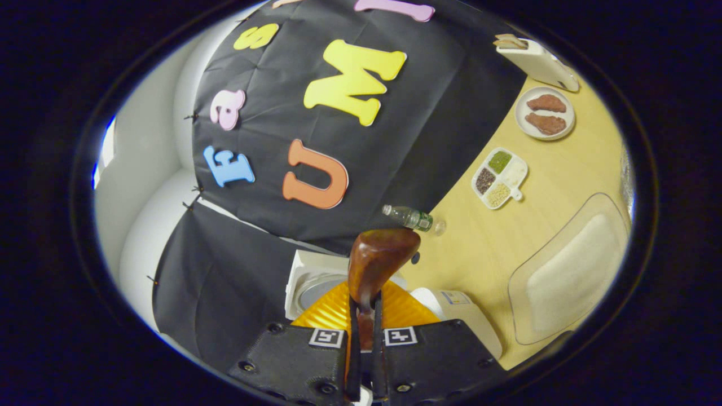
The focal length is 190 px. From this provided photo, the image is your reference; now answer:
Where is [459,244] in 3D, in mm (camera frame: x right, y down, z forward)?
(282, 122, 455)

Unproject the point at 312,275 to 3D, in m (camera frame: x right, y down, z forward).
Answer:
(-0.079, 0.123, 0.261)

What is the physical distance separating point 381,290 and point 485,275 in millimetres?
359

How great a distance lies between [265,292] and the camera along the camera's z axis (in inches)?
36.34

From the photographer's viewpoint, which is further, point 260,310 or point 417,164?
point 260,310

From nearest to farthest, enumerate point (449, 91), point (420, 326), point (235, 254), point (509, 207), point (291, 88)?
point (420, 326) → point (509, 207) → point (449, 91) → point (291, 88) → point (235, 254)

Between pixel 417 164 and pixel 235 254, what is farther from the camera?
pixel 235 254

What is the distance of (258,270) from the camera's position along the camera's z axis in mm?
878

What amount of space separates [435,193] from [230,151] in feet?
3.27

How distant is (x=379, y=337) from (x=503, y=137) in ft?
1.96

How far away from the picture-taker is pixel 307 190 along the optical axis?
0.78 m

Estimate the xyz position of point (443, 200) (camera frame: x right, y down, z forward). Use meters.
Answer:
(0.306, -0.028, 0.633)

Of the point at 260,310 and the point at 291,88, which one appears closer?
the point at 291,88

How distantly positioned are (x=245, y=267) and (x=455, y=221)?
1.13 m

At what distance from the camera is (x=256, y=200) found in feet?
2.68

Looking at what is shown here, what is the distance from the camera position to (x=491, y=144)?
1.403 feet

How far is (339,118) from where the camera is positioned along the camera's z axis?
0.58 m

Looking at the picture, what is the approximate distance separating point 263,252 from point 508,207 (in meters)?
1.06

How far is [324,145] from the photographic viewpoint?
657 mm

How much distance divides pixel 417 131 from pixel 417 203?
0.33m

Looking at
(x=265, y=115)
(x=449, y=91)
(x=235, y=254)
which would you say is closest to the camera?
(x=449, y=91)

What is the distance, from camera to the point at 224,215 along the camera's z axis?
78.6 cm

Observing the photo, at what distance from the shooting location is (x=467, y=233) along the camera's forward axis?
444 millimetres
